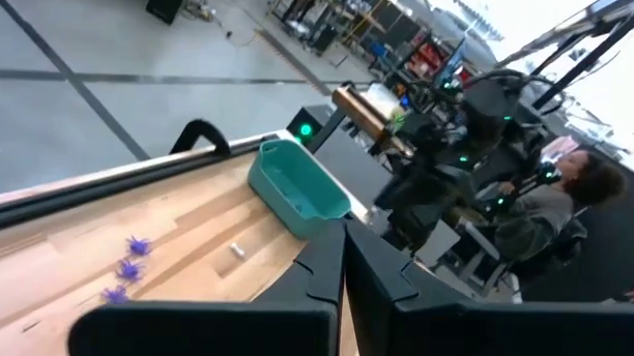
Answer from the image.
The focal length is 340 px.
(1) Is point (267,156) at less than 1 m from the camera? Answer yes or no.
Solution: yes
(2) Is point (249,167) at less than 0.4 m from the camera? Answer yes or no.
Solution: no
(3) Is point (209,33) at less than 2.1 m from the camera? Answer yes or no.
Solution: no
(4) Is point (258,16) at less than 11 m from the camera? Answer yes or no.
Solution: yes
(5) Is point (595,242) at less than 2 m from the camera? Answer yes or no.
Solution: no
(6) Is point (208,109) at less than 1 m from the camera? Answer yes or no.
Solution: no
